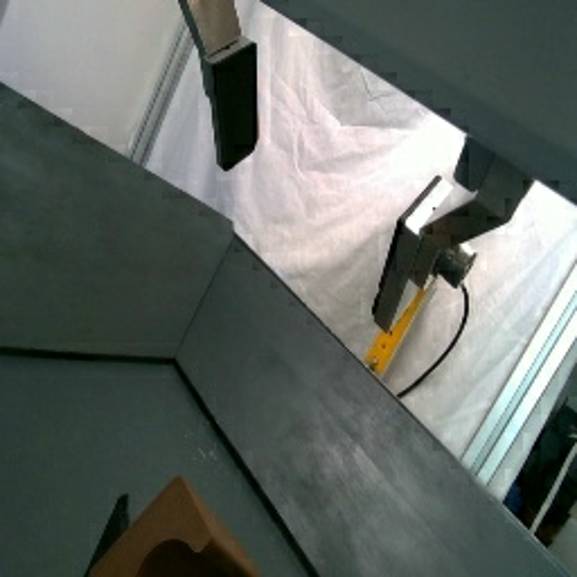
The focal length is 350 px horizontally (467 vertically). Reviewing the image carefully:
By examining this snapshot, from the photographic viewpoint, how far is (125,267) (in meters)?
0.458

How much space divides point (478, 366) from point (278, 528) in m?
0.344

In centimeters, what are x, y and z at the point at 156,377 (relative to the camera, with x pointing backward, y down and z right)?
(-47.1, 8.7, -16.7)

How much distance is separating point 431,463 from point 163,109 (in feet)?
2.938

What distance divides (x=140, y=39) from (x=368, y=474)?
0.919m

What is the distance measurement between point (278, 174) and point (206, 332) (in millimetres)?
323

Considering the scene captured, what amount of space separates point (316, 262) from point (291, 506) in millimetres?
339

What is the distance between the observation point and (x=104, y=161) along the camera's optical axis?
45.0 cm

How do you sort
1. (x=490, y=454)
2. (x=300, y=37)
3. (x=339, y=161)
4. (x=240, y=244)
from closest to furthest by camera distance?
(x=490, y=454) < (x=240, y=244) < (x=339, y=161) < (x=300, y=37)

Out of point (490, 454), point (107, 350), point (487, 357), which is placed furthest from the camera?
point (487, 357)

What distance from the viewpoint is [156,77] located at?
0.948 m

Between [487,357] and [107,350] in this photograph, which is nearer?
[107,350]

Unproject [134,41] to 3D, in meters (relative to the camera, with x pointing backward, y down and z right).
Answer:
(-0.880, -0.470, -0.372)

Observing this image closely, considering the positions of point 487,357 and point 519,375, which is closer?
point 519,375

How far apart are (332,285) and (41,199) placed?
0.439 m

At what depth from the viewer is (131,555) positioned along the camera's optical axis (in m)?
0.151

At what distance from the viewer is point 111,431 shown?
1.165 feet

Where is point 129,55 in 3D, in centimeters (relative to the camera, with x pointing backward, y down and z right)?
(-88.3, -44.7, -38.4)

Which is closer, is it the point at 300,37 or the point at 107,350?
the point at 107,350

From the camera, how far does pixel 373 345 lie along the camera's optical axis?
1.868ft

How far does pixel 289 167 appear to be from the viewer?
0.732 m

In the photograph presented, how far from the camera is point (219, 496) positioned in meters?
0.382

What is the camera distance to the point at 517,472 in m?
0.485
